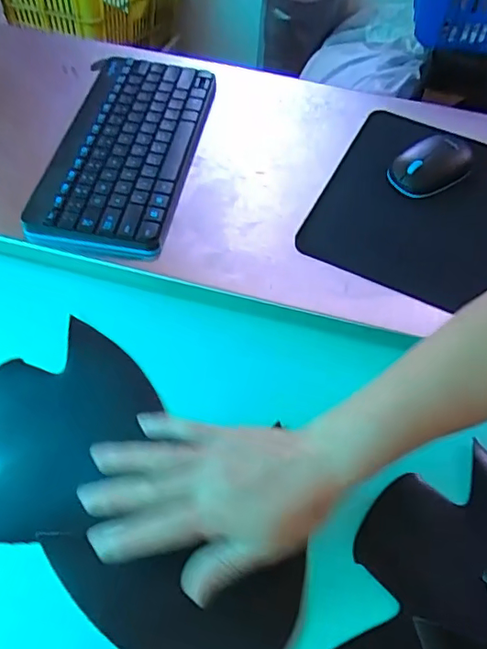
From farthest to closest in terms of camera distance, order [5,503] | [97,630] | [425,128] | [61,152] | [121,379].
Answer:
[425,128], [61,152], [121,379], [5,503], [97,630]

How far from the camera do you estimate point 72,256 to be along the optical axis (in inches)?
20.32

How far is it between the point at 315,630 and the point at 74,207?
1.377 ft

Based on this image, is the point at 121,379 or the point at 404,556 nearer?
the point at 404,556

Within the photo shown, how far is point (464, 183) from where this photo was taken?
57.2cm

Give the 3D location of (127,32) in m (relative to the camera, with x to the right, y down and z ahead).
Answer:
(-0.331, -0.830, 1.499)

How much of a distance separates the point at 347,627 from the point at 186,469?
0.520ft

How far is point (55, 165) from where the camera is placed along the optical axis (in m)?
0.544

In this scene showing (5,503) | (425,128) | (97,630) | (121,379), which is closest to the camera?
(97,630)

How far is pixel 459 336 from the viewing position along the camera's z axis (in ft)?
1.177

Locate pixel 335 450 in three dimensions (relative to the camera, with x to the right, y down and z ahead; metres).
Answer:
(0.062, 0.085, 0.354)

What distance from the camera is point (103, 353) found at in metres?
0.482

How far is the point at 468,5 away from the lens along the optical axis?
0.919 metres

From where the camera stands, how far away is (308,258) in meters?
0.516

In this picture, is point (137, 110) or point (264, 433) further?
point (137, 110)

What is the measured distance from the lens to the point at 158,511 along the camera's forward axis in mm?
355

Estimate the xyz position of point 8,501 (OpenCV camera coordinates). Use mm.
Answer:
(-182, 138, 409)

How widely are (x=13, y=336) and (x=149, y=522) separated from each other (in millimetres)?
244

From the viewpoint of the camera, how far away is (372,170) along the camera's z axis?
0.580 meters

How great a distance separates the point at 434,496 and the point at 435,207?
0.996ft

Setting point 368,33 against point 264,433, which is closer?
point 264,433

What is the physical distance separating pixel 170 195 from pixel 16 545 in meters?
0.338

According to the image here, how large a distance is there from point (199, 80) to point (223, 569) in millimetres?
543
